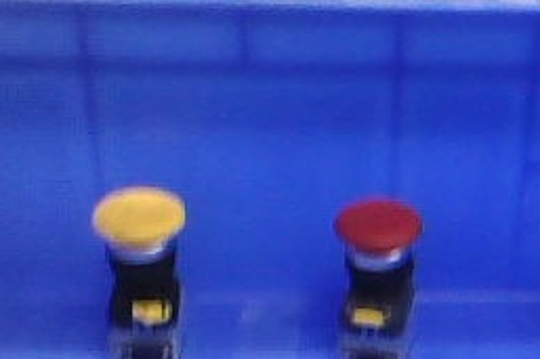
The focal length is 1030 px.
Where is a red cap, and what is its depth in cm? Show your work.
Location: (379, 225)
Opposite edges: (335, 226), (421, 226)
Apparent size = 421 - 335 = 86 px
Real size ~ 3.7 cm
Distance = focal length * real size / apparent size = 1030 * 3.7 / 86 = 44.3 cm
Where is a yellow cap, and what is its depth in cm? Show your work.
Location: (137, 215)
Opposite edges: (93, 218), (183, 218)
Apparent size = 183 - 93 = 90 px
Real size ~ 3.7 cm
Distance = focal length * real size / apparent size = 1030 * 3.7 / 90 = 42.3 cm
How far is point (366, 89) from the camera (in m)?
0.476
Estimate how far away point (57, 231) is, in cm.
49.5
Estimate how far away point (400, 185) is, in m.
0.500
